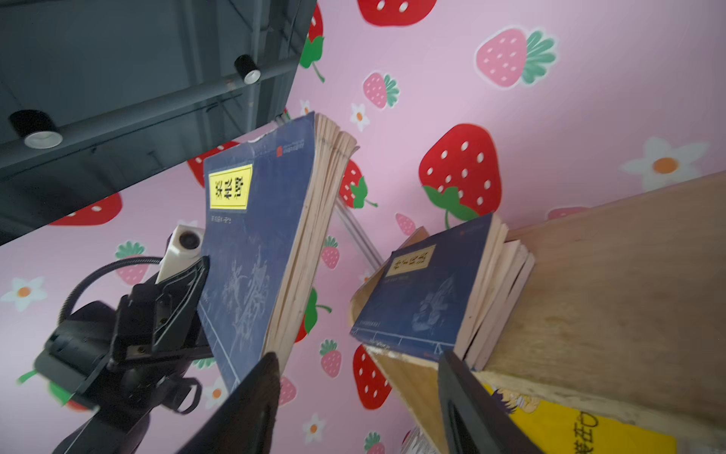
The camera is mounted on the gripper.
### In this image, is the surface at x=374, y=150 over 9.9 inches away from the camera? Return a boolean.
true

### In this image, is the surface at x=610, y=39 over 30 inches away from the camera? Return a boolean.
false

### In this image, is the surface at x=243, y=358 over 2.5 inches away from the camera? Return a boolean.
true

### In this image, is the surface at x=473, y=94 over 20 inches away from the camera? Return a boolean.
false

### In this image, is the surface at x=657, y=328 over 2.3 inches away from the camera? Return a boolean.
true

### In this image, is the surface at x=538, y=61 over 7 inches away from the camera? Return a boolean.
true

